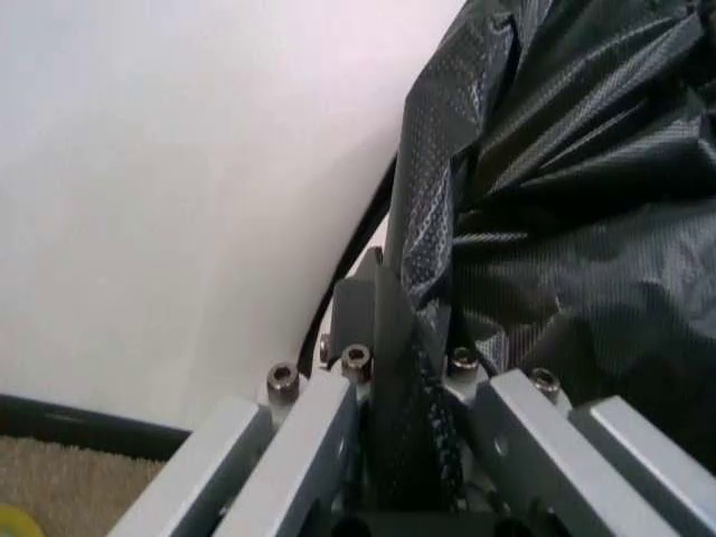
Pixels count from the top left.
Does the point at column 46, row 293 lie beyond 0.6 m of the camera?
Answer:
no
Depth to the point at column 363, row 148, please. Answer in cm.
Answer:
32.1 cm
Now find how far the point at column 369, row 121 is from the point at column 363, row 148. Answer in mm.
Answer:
19 mm
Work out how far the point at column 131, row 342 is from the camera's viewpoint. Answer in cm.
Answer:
37.5 cm
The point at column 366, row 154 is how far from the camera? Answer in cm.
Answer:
32.5 cm
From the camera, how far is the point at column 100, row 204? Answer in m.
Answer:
0.294 m
